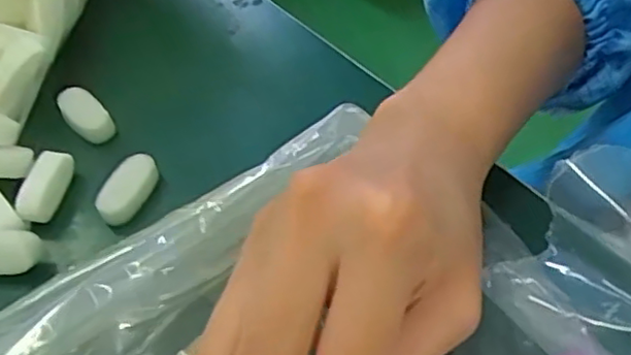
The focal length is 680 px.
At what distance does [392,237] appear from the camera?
0.575 ft

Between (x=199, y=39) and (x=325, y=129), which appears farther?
(x=199, y=39)

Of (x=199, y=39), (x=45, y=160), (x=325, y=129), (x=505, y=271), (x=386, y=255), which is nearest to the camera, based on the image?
(x=386, y=255)

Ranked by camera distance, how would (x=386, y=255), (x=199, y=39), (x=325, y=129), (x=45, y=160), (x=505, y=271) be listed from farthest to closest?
(x=199, y=39)
(x=45, y=160)
(x=325, y=129)
(x=505, y=271)
(x=386, y=255)

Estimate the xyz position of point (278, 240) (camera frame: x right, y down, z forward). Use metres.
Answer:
(-0.010, 0.018, 0.188)

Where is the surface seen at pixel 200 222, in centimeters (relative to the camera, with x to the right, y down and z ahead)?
(-4.1, 1.6, 24.3)

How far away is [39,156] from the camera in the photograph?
306 mm

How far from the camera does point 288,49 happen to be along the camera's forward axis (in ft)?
1.393

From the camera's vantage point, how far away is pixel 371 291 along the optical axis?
0.570 feet

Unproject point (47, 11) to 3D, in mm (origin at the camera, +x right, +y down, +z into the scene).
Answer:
(-131, -81, 333)

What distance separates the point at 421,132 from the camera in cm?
23.5

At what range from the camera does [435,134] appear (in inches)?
9.17

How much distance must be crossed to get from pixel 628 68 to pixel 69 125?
268mm

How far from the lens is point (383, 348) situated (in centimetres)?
17.7

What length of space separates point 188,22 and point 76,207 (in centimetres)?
15.8

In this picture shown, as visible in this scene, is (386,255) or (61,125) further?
(61,125)

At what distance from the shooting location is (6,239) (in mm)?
281

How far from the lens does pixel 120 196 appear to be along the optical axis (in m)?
0.295

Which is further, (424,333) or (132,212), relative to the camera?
(132,212)

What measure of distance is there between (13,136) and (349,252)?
20.3 cm

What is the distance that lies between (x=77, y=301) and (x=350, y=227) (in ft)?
0.319

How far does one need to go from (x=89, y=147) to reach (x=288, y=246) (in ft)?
0.572

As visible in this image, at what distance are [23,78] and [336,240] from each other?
20.9cm
